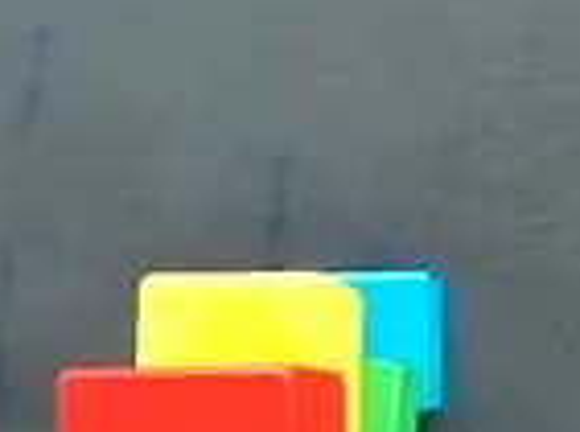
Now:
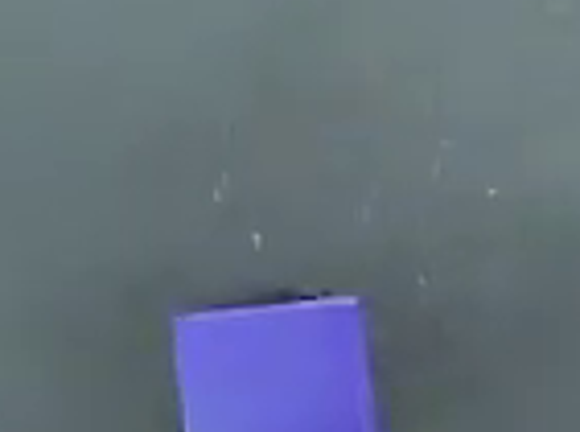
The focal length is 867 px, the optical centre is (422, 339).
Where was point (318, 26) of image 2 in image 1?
out of view
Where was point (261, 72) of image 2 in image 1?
out of view
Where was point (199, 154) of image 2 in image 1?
out of view
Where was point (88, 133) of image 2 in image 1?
out of view
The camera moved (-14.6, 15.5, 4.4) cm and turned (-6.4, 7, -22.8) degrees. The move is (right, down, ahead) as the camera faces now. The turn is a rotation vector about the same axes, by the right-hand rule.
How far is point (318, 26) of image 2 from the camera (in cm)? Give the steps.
Match in image 1: out of view, so can't triangulate
Depth by eye ≈ 16.8 cm
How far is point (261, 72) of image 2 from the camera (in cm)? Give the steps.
Match in image 1: out of view, so can't triangulate
Depth by eye ≈ 16.8 cm
